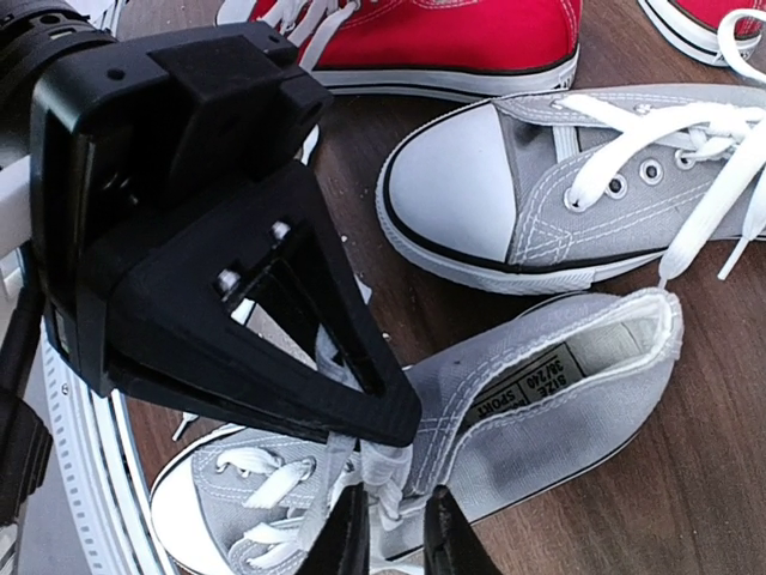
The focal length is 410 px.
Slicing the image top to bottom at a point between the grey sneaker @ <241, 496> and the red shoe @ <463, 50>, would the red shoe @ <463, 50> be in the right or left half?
Right

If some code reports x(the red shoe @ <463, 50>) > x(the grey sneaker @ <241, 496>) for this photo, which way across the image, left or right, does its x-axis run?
Right

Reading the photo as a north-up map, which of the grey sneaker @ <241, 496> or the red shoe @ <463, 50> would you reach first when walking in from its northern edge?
The red shoe

